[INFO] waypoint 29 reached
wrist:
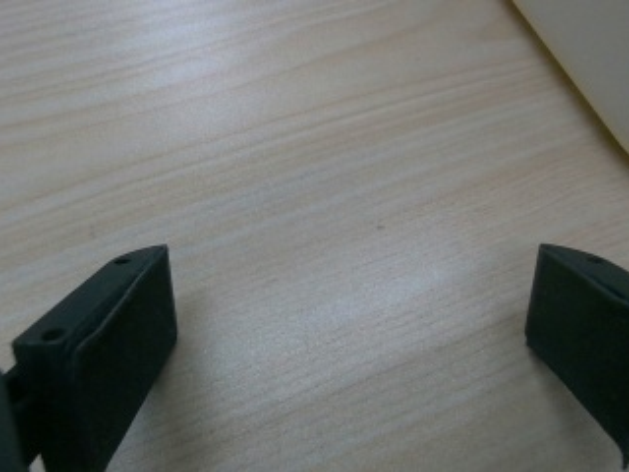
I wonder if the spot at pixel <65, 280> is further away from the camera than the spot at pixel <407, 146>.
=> no
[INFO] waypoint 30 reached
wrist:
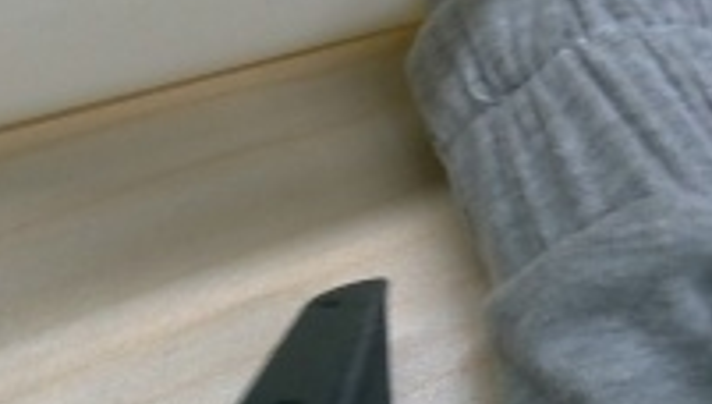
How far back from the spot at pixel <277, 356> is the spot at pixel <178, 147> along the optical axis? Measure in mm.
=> 53
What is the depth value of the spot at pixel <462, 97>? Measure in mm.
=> 103
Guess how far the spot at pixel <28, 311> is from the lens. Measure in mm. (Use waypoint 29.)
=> 105
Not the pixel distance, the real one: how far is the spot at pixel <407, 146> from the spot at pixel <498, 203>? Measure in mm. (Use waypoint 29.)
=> 31
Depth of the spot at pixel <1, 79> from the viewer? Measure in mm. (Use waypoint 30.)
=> 116
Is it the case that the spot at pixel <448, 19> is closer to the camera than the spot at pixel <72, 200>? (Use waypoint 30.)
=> yes
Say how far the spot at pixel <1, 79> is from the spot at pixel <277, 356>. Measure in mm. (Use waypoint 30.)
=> 61
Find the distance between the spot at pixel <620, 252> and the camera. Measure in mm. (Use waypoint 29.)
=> 113
